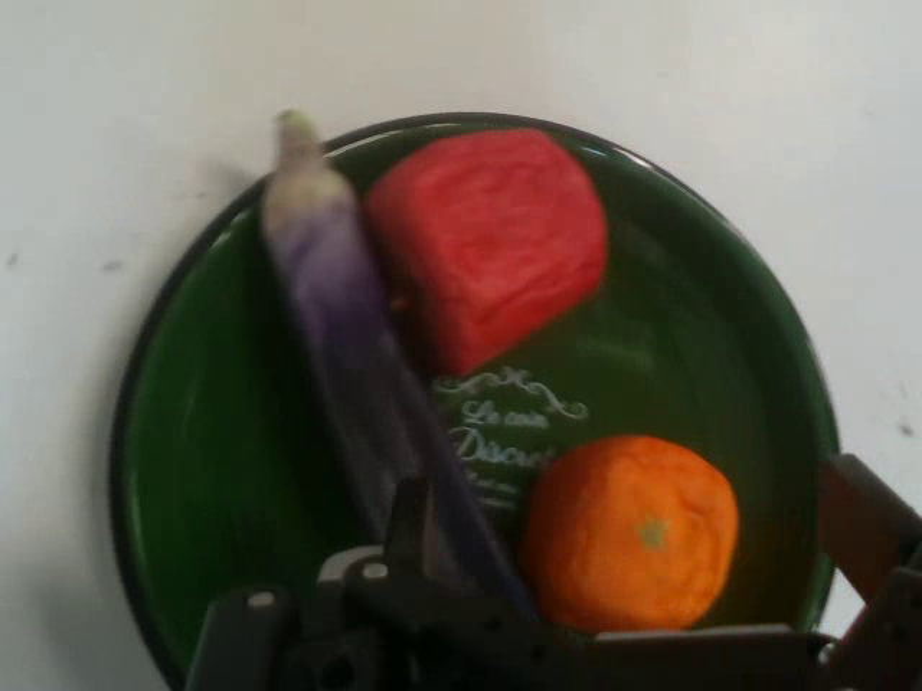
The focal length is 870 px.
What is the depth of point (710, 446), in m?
0.300
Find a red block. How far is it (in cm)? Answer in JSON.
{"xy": [491, 238], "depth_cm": 24.5}
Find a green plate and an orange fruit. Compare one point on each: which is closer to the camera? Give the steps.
Green plate: pixel (749, 360), depth ≈ 29.9 cm
Orange fruit: pixel (631, 534), depth ≈ 24.4 cm
Depths: 24.4 < 29.9
Closer to the camera: orange fruit
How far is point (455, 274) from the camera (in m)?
0.240
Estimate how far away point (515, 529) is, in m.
0.285
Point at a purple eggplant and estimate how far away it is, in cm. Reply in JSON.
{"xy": [339, 308], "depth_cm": 25.2}
